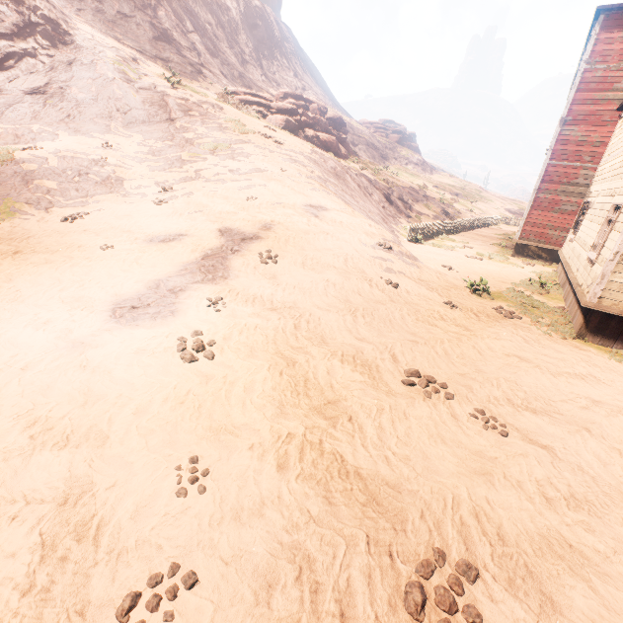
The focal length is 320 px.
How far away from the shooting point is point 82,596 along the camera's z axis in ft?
7.69

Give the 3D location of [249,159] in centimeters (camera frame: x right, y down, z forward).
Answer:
(-296, -722, 1497)

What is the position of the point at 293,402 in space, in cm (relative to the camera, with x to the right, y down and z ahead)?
(-26, 130, 452)

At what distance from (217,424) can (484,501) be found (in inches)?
127

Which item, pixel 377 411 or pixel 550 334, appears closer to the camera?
pixel 377 411

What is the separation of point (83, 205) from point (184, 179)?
3840 millimetres

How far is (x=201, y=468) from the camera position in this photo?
342 cm

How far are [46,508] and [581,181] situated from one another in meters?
22.0

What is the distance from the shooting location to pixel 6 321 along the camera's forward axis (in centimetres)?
551

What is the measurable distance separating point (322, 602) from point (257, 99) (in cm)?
3232

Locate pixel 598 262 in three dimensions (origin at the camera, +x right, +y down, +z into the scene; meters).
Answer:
(7.52, -1.30, 8.26)

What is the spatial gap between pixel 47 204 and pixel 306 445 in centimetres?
1274

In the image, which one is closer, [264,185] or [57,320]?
[57,320]

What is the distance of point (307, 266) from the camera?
8.86 m

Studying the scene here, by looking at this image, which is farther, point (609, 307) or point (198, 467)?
point (609, 307)

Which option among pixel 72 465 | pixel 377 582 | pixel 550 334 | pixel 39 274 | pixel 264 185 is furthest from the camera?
pixel 264 185

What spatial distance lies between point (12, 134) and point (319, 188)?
13604 mm

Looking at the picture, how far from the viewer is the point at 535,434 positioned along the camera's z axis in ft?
15.4

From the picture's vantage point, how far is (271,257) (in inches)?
349

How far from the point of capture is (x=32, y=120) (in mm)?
14745

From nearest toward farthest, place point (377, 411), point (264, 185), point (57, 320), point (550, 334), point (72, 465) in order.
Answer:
point (72, 465), point (377, 411), point (57, 320), point (550, 334), point (264, 185)

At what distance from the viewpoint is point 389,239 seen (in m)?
12.6

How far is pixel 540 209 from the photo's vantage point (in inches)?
665
